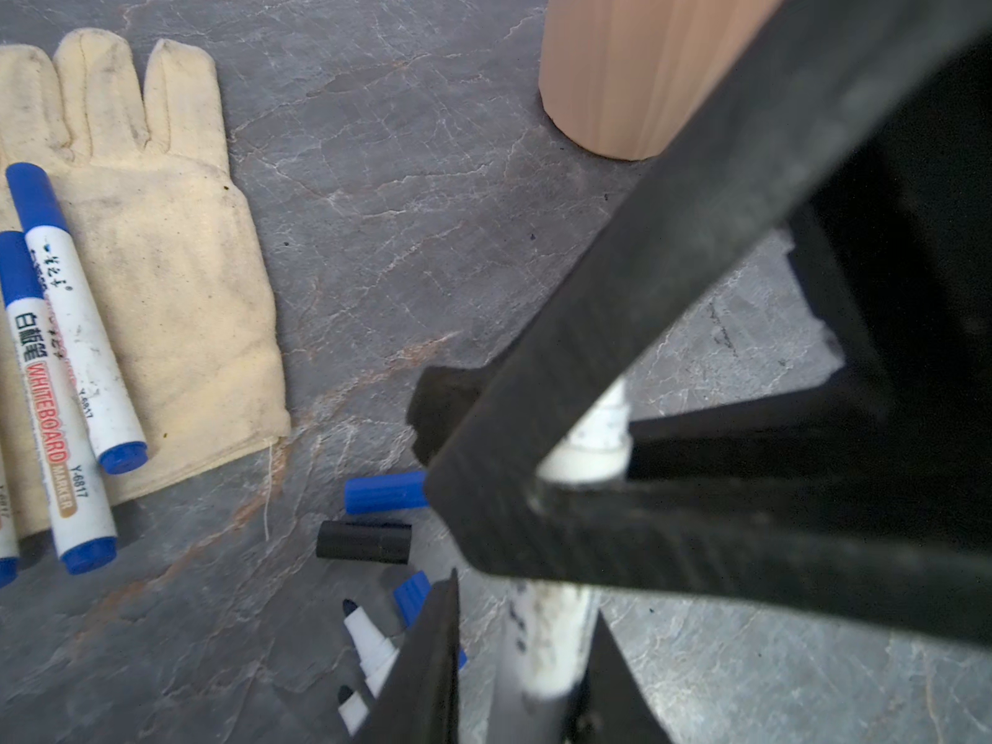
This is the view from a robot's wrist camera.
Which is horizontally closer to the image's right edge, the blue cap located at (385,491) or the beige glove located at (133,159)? The blue cap.
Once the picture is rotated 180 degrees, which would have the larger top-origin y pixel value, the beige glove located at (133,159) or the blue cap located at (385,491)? The beige glove.
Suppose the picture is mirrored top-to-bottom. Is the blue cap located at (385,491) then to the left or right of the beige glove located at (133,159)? Right.
